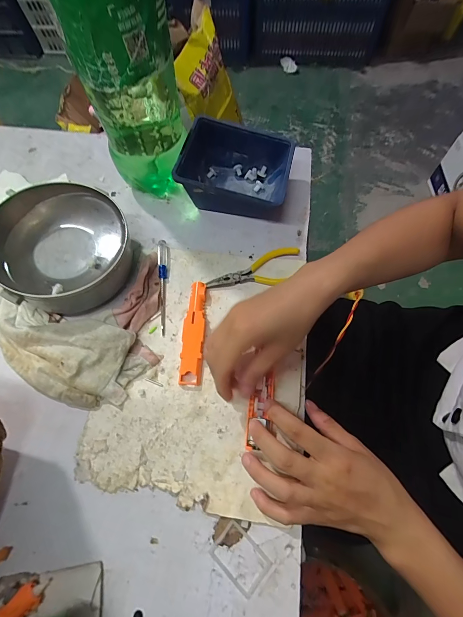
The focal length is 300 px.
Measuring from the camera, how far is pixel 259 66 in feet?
4.77

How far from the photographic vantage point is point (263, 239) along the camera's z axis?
1.296ft

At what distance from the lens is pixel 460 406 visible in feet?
0.88

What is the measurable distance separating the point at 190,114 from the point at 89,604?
616 millimetres

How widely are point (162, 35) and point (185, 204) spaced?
0.585ft

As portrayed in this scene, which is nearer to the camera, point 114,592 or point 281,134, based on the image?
point 114,592

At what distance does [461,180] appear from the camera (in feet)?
3.46

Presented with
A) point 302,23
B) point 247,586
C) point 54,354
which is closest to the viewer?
point 247,586

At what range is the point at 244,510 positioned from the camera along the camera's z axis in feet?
0.86

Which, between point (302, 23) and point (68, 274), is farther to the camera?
point (302, 23)

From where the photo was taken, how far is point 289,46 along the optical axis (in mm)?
1354

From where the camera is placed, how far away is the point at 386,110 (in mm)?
1393

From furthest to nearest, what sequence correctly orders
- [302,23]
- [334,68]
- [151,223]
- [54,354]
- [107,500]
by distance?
[334,68] → [302,23] → [151,223] → [54,354] → [107,500]

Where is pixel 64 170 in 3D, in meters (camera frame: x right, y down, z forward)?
(-0.255, -0.210, 0.455)

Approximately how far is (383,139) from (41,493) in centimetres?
166.7

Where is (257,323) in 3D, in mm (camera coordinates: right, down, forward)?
(21, 13, 244)

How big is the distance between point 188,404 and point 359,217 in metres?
1.17

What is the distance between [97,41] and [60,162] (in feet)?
0.85

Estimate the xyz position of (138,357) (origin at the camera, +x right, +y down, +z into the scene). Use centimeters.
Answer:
(-10.0, 5.3, 31.9)

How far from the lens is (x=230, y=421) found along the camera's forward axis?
0.30 m

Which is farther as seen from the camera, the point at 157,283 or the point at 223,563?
the point at 157,283

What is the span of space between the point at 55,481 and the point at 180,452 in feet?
0.39

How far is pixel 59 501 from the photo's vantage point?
10.73 inches
